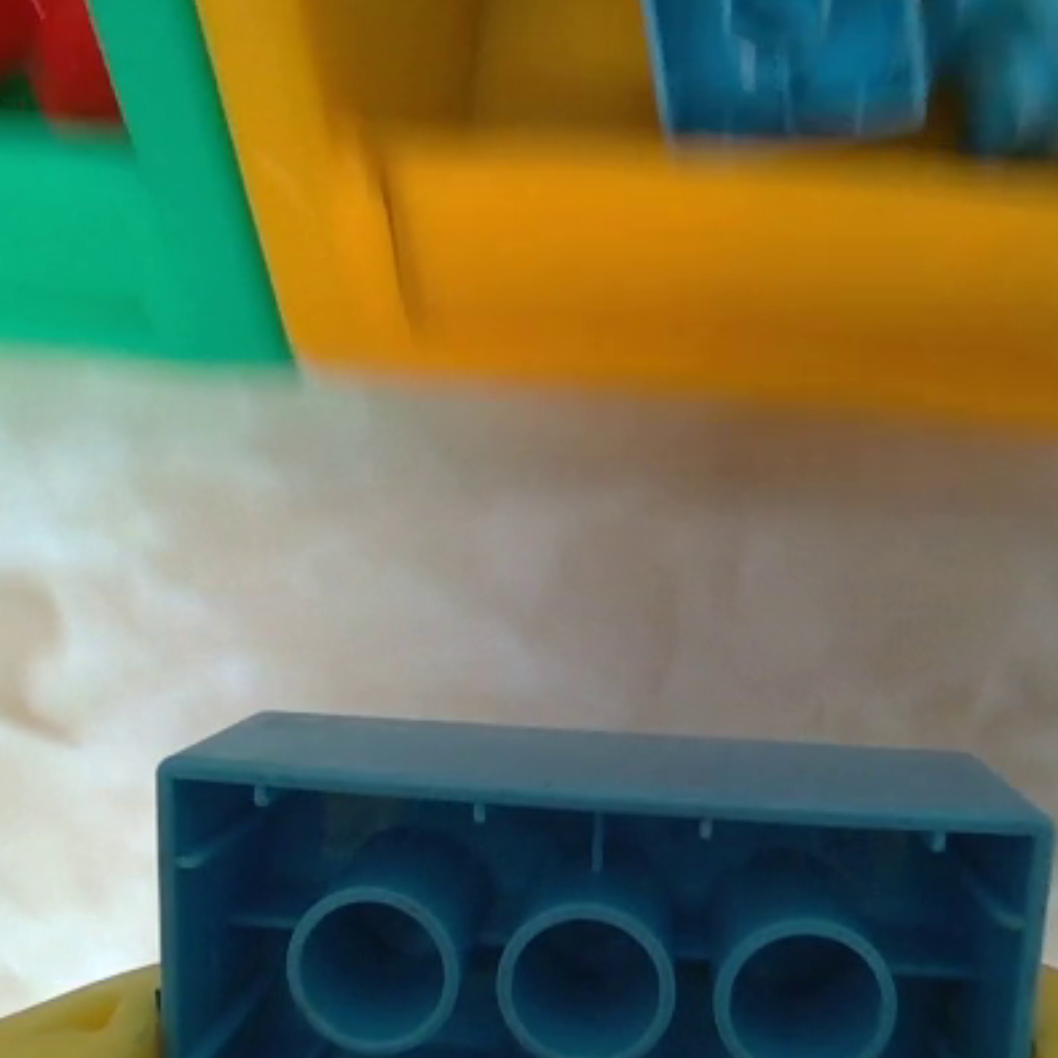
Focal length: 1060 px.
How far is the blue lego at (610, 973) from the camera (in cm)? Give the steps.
Actual size ≈ 6.4 cm
Edge pixels: (164, 944), (1033, 1001)
Size in pixels = √((1033 − 164)² + (1001 − 944)²) = 871 px
Depth = focal length × actual size ÷ size in pixels = 1060 × 6.4 ÷ 871 = 7.8 cm
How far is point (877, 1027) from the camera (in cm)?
7.7
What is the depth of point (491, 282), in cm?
11.7
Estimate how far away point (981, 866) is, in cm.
8.0
